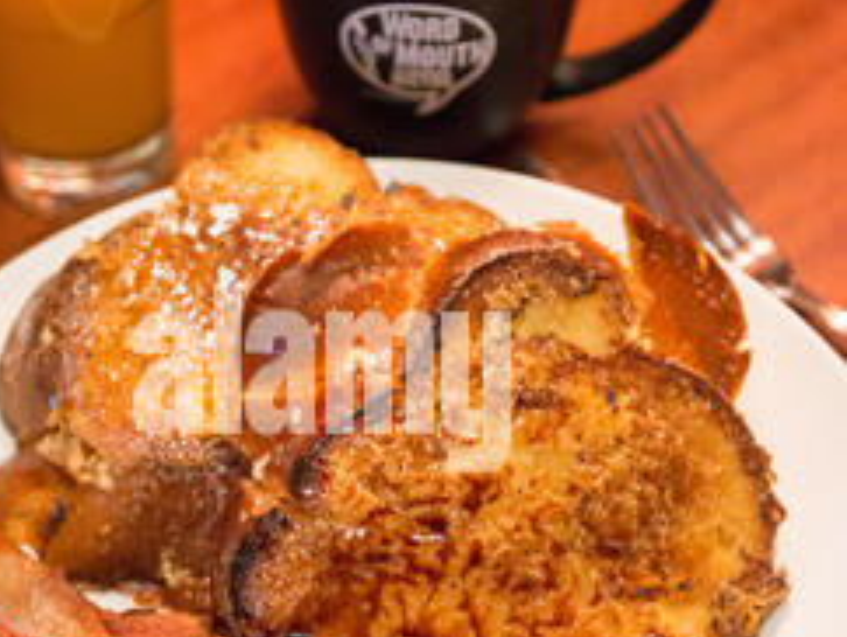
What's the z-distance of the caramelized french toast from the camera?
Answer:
about 62.5 cm
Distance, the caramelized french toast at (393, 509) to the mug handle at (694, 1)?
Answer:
about 18.6 cm
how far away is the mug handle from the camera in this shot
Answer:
about 72.0 cm
